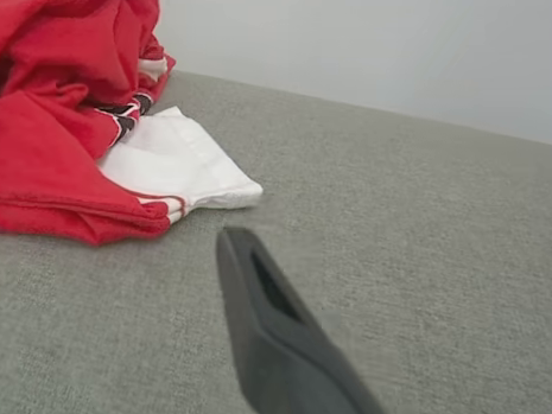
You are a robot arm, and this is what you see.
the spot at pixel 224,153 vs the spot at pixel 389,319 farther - The spot at pixel 224,153
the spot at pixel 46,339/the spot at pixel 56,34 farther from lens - The spot at pixel 56,34
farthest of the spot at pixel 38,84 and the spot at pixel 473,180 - The spot at pixel 473,180
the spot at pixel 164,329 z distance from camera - 24 centimeters
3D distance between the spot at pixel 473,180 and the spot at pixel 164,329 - 23 centimeters
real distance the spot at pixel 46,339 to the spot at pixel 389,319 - 14 centimeters
